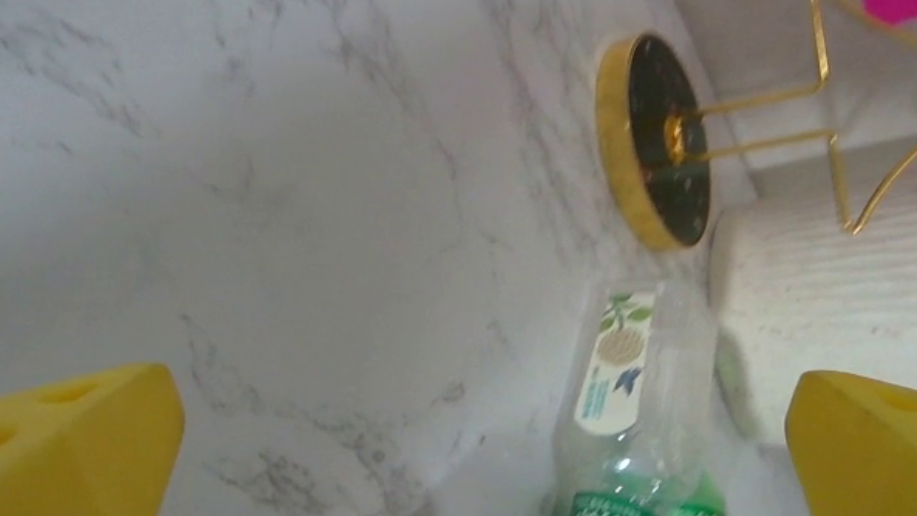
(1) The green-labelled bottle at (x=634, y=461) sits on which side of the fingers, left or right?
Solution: right
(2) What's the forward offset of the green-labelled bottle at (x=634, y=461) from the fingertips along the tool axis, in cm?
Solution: 10.7 centimeters
